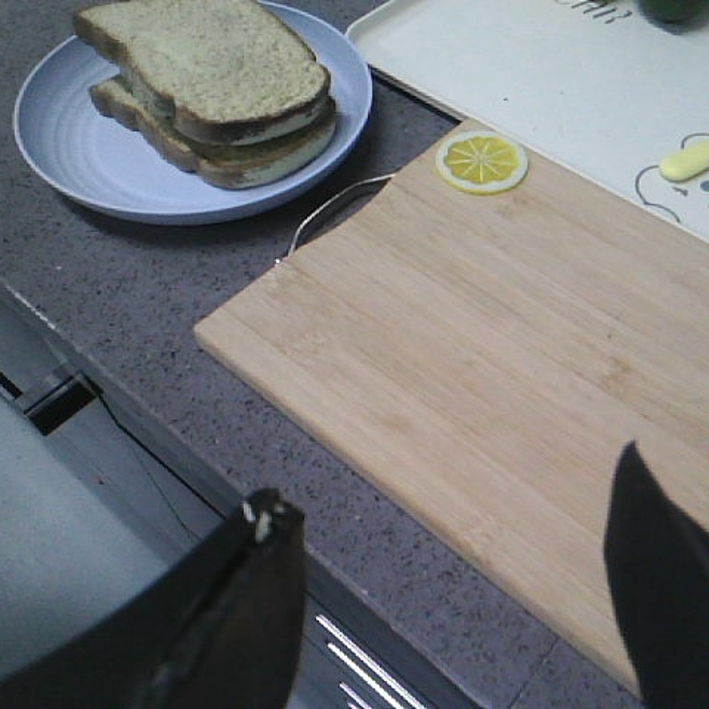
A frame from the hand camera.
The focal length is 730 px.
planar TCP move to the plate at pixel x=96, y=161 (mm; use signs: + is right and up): [-225, 11]
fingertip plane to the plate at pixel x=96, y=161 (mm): 383
